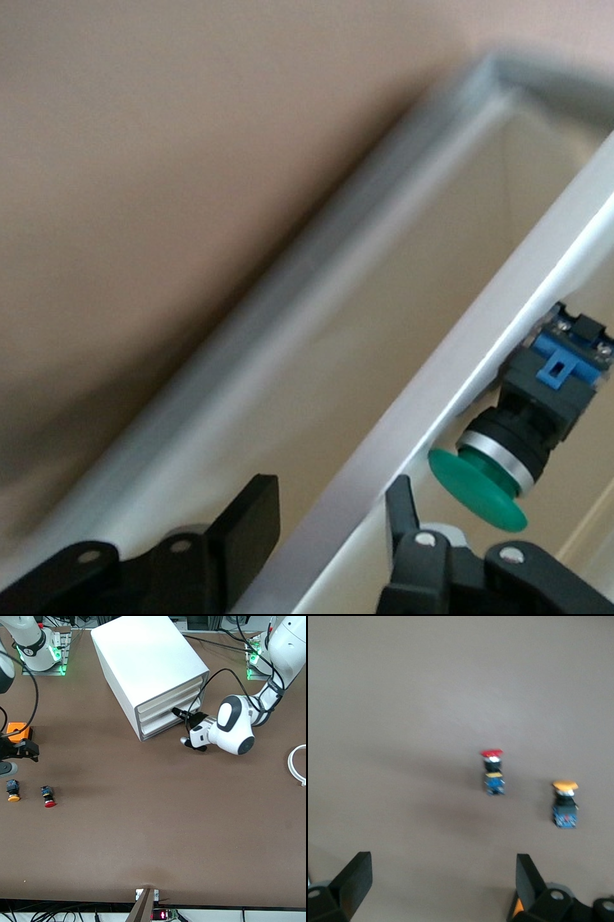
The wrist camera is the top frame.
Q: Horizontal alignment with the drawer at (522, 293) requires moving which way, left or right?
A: right
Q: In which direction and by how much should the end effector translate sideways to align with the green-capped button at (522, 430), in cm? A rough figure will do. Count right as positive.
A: 6
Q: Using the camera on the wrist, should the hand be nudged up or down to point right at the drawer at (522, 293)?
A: up
